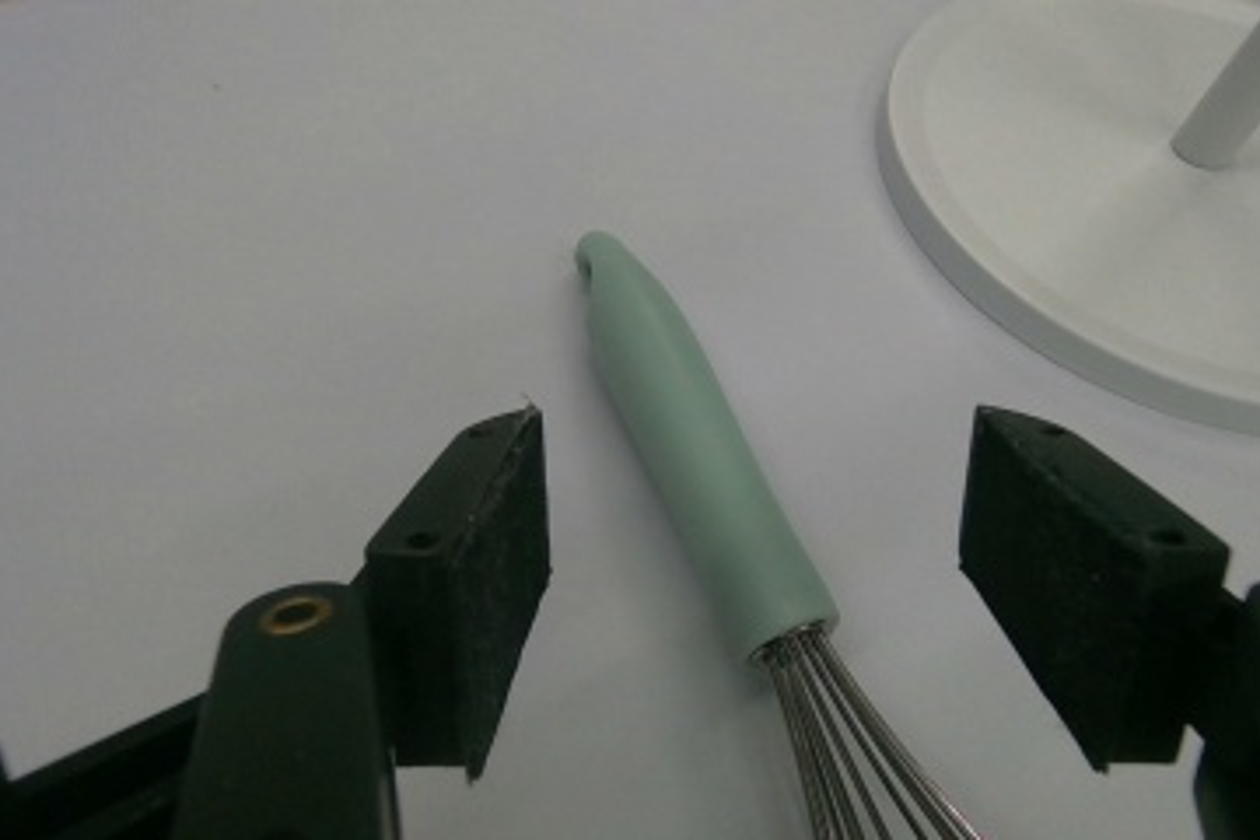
If the camera turned away from the whisk by mistake, from which edge of the view would the whisk leave, left or right? right
Does a band rising from the image's bottom edge touch the mint-green handle before it touches the whisk? no
Would the centre of the photo get closer to the whisk if the whisk were nudged slightly leftward? yes
